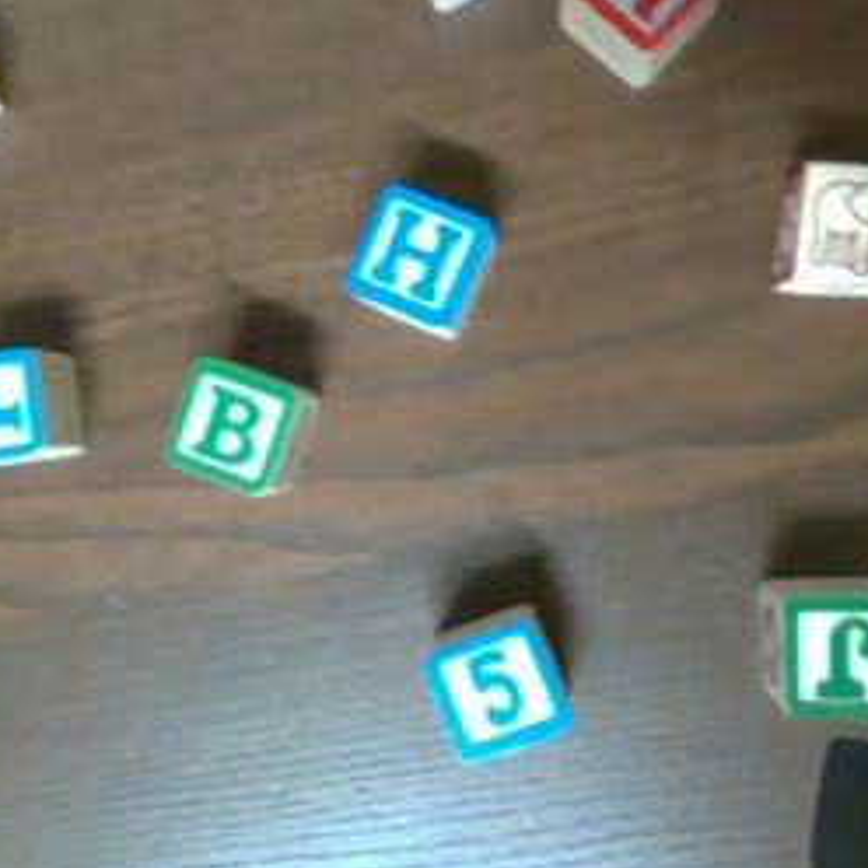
The true width of the blue-edged block at (425, 250) is 3 cm.
Relative to the camera, the blue-edged block at (425, 250) sits at a depth of 29 cm.
